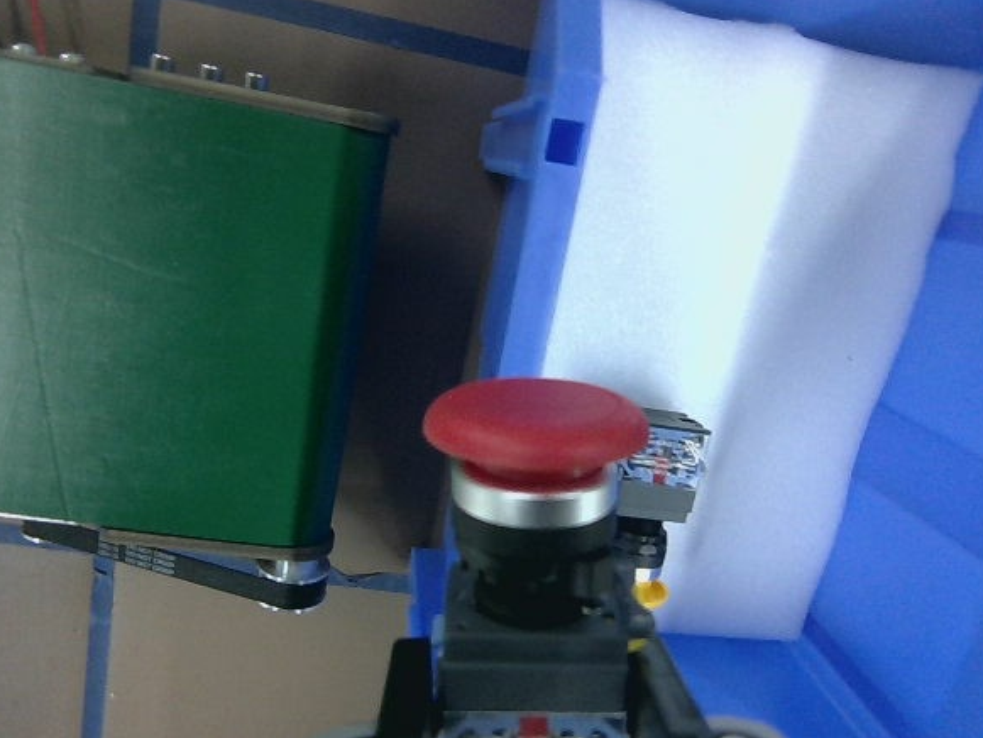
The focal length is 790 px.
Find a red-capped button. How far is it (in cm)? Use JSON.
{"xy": [527, 429], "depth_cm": 13.8}
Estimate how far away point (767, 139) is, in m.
0.304
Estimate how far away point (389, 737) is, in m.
0.118
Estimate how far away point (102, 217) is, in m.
0.250
